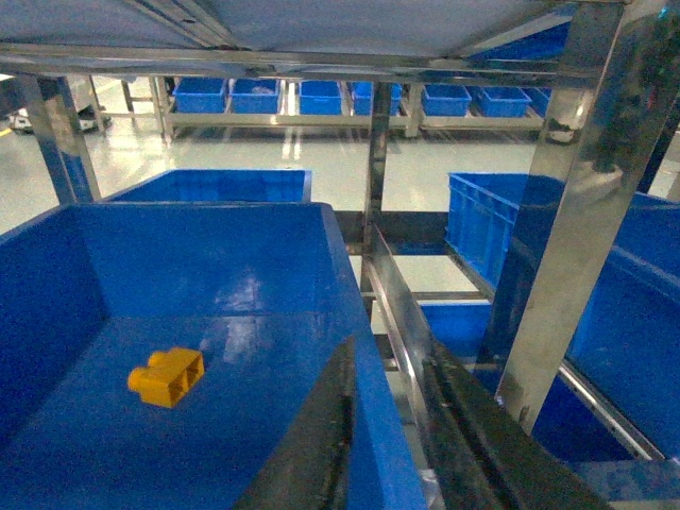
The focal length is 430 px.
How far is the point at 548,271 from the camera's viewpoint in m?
0.24

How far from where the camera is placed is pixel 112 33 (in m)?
0.32

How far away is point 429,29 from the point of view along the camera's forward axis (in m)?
0.28

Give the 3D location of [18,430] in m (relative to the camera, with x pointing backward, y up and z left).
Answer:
(-0.426, -0.168, 0.331)

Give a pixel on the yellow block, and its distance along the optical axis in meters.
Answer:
(168, 375), 0.452 meters

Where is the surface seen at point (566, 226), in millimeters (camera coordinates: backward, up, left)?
(-221, 20, -113)

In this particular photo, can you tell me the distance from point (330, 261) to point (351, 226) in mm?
652

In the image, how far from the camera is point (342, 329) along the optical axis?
320 millimetres

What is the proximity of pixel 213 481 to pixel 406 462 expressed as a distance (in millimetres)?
263

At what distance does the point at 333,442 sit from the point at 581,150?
189mm

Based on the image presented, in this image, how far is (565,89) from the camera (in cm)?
20.3

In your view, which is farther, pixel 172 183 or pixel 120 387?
pixel 172 183

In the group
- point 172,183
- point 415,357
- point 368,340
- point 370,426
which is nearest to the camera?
point 370,426

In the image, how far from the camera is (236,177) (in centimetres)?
101.8

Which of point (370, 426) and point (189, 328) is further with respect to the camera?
point (189, 328)

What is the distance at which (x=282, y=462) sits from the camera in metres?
0.07

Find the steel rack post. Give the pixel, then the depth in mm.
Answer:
[563,213], 216 mm

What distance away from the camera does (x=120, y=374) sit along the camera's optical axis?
0.51 metres

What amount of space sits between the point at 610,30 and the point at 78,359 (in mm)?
607
